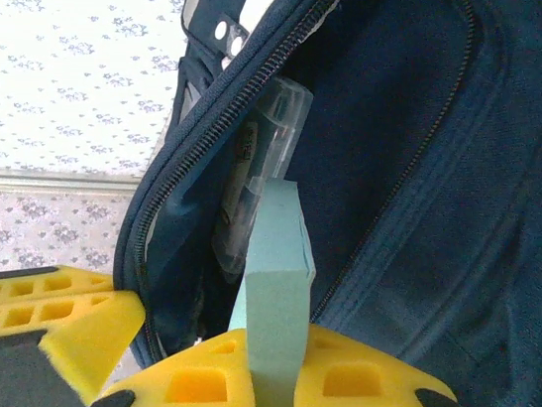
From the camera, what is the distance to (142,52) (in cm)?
58.4

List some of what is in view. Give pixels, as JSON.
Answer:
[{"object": "clear tube", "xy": [278, 120]}]

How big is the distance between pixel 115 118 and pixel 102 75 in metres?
0.117

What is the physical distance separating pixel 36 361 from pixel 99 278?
0.042m

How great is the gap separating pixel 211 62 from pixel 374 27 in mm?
193

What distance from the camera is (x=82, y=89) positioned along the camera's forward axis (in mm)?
640

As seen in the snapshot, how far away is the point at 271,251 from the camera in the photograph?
0.246ft

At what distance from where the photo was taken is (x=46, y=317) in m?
0.143

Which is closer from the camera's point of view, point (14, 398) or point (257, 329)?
point (257, 329)

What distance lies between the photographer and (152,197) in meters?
0.134

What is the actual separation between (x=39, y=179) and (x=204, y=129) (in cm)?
89.5

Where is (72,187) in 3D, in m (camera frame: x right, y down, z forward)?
(-0.460, -0.038, 0.892)

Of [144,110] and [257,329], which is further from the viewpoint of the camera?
[144,110]

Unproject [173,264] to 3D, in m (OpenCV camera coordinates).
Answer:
(-0.044, 0.028, 0.175)

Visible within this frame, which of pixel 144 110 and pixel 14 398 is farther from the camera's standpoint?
pixel 144 110

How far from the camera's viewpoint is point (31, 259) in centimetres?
80.7

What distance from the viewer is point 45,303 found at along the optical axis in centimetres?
14.6

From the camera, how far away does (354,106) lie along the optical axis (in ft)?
0.548
